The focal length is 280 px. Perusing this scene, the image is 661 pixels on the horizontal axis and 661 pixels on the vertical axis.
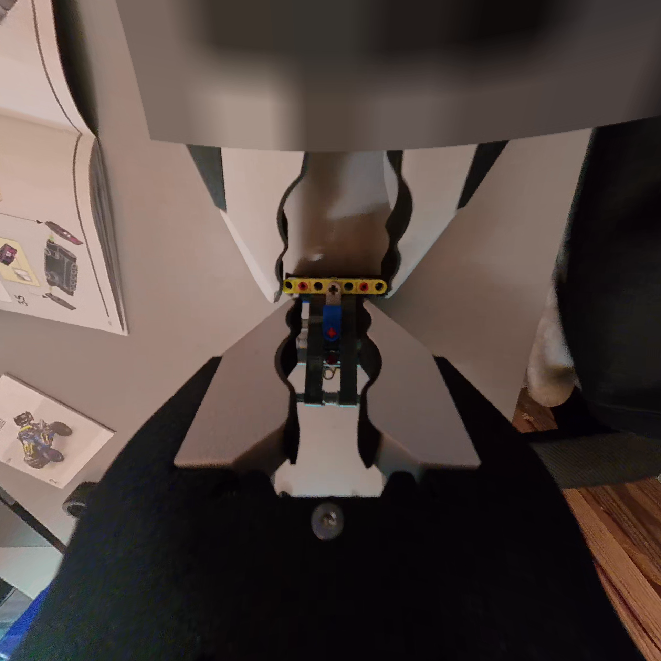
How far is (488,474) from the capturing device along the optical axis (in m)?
0.061

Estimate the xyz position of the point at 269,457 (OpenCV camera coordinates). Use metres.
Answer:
(-0.015, 0.031, 0.068)

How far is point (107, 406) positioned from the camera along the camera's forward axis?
0.873 feet

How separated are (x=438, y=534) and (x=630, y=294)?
23.3 centimetres

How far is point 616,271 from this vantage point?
0.607ft

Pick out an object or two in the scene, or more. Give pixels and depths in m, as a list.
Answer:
- yellow holed beam [311, 286]: 0.151 m

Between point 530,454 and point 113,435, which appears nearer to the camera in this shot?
point 530,454

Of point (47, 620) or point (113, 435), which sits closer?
point (47, 620)

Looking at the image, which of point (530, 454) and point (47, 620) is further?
point (530, 454)

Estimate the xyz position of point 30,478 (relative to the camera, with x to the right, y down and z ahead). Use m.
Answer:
(-0.350, 0.172, 0.323)

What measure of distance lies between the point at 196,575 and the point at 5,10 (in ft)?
0.783

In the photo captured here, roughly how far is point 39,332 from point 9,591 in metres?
2.526

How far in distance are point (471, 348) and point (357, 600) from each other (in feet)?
0.703

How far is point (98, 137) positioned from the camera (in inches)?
6.39

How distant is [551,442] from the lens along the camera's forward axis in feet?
1.046

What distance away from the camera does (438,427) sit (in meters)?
0.072

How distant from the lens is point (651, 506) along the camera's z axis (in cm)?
55.6

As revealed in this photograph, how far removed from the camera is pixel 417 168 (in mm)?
94
